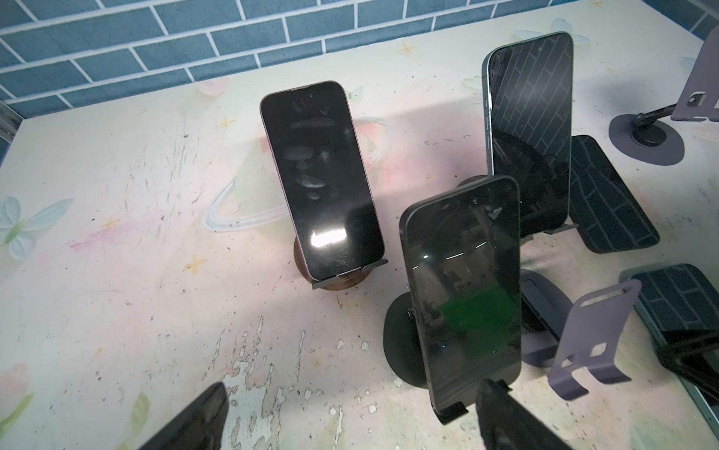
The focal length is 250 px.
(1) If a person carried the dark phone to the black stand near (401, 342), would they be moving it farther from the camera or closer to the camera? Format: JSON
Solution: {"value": "farther"}
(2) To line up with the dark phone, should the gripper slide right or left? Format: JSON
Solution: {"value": "right"}
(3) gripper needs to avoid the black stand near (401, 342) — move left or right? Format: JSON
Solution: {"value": "left"}
